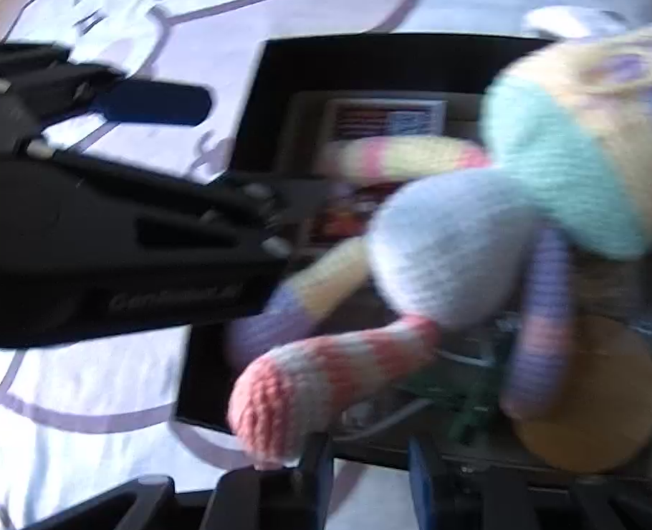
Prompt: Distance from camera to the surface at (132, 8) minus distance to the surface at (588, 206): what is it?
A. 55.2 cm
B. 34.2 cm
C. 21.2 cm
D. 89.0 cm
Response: C.

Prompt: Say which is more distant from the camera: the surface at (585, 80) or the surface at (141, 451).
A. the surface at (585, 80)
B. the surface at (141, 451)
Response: B.

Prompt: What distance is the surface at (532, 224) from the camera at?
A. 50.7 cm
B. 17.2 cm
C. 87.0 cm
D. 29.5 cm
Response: B.

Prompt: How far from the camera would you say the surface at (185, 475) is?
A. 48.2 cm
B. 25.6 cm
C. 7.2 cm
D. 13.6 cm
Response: B.

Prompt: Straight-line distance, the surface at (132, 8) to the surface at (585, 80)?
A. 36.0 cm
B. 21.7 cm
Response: A.

